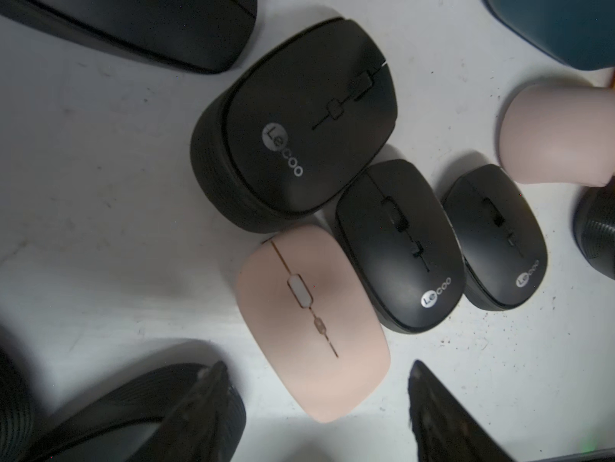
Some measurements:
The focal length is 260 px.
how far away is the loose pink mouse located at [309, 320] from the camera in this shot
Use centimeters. roughly 12.0 cm
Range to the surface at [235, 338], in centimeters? roughly 13.6 cm
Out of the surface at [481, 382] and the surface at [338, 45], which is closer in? the surface at [338, 45]
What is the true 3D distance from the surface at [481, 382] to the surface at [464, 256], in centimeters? roughly 13.1 cm
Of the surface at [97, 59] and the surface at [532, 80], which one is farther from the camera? the surface at [532, 80]
